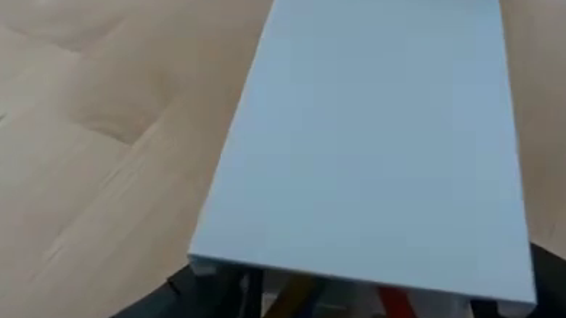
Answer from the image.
Say whether pixel (190,77) sits closer to the lens than pixel (475,209) does. Return a boolean.
Answer:
False
What's the distance from my viewpoint to pixel (124,129)? Report lengths in centimetres.
Answer:
About 15.9 centimeters.
Can you tell how far pixel (195,106) is from the camera? Report lengths in centimetres.
Answer:
About 16.3 centimeters.
Which is farther from the spot the photo was taken from, pixel (174,132) or pixel (449,272)?
Answer:
Pixel (174,132).
How much distance separates the camera from pixel (209,64)? Report lengths in centimetres.
Answer:
About 17.5 centimeters.
Tell me how far it is between pixel (475,209) and pixel (174,132). Report lengths in centimetres.
Answer:
About 11.0 centimeters.
